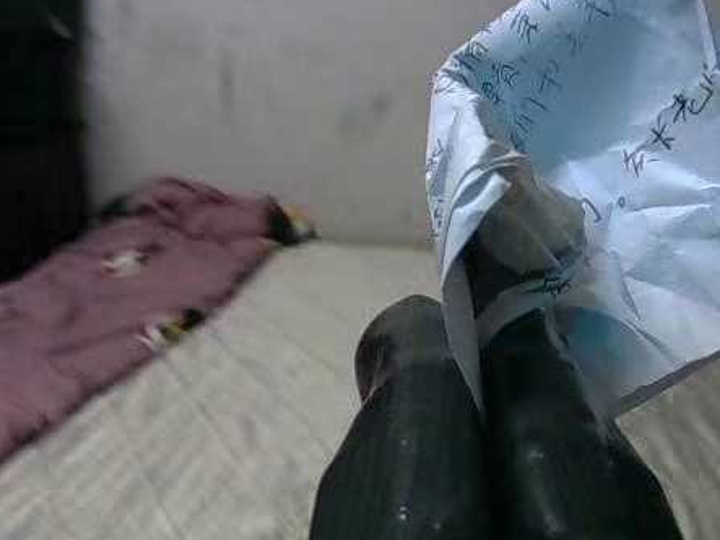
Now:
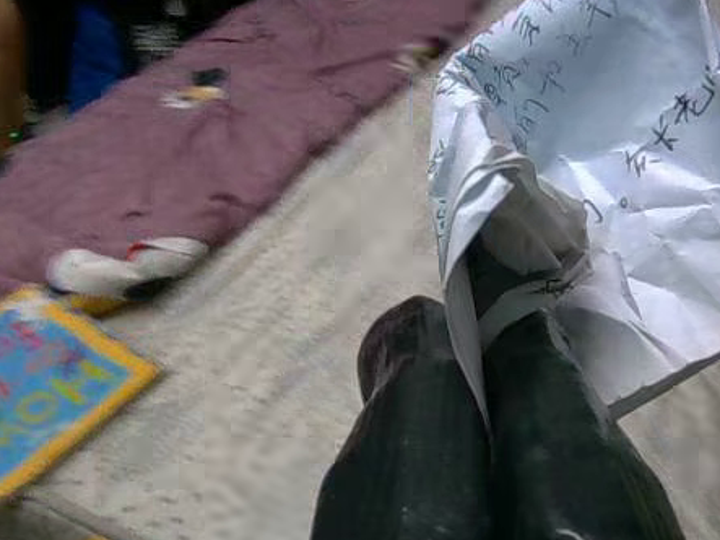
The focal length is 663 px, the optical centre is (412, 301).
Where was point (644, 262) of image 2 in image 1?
moved
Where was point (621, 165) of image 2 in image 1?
moved
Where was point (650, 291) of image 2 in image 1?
moved
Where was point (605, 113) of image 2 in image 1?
moved
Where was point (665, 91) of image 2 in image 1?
moved
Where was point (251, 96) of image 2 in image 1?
out of view
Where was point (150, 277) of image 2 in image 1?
out of view
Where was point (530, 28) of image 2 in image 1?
moved
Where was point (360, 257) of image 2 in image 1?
out of view
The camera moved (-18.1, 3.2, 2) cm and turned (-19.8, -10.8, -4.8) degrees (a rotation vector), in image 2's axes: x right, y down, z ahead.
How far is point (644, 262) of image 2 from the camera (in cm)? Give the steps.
Same point in image 1: it moved, so can't triangulate
Estimated depth ≈ 10.7 cm
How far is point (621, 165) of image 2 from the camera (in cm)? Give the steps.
Same point in image 1: it moved, so can't triangulate
Estimated depth ≈ 11.8 cm
